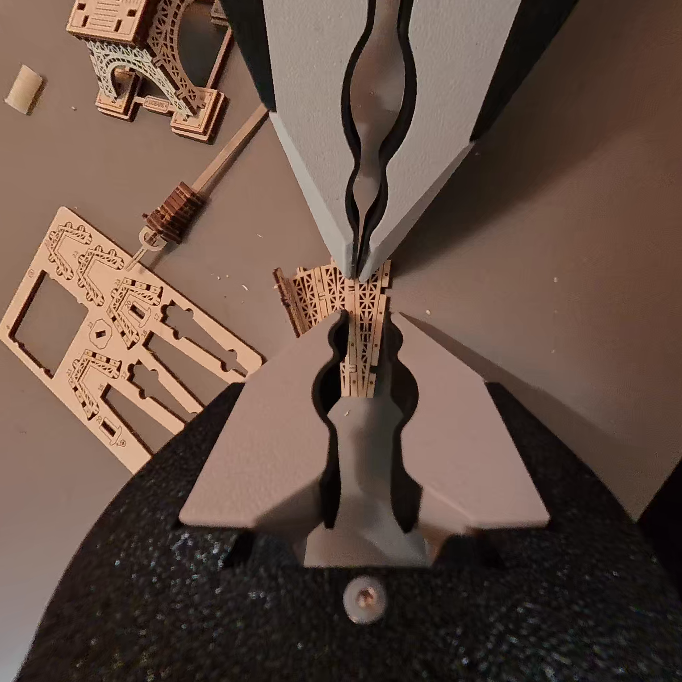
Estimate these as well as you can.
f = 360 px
whats closer to the camera the grey tabletop at 589,202 or the small pale cylinder at 24,89 Answer: the grey tabletop
Measure the straight-line distance from the small pale cylinder at 24,89 to the grey tabletop at 589,202. No need to be exact. Answer: 13 inches
Quick one: how much further out is point 375,41 than point 591,434? No need to be exact. Answer: 2 inches
Estimate, in the real 3D scene, the distance from point 591,434 to point 220,419. No need to be exact. Answer: 5 inches
Is point 22,494 nearer to the camera than point 220,419, or the other way round? Answer: point 220,419
Which is nearer to us in this shot, point 632,185 or point 3,456? Answer: point 632,185
